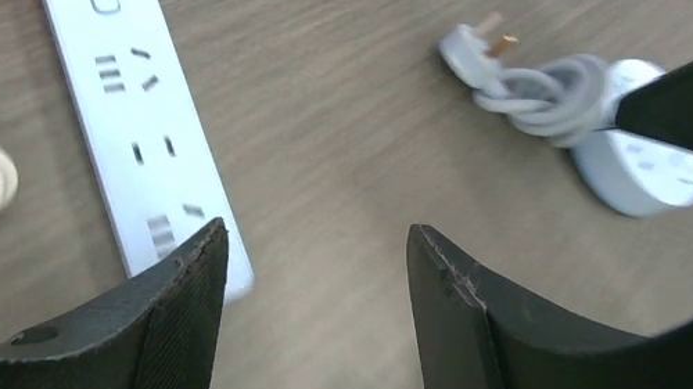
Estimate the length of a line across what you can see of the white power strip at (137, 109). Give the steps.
Real size ≈ 4.5 cm
Edge pixels: (82, 129), (189, 92)
Apparent size = √((189 - 82)² + (129 - 92)²) = 113 px
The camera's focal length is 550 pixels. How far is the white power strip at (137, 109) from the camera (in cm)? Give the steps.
Distance from the camera = focal length · real size / apparent size = 550 · 4.5 / 113 = 21.9 cm
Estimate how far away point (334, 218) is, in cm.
26.9
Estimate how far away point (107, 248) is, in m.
0.223
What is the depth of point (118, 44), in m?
0.222
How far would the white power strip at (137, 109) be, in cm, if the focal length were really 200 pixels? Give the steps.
Distance from the camera = focal length · real size / apparent size = 200 · 4.5 / 113 = 8.0 cm
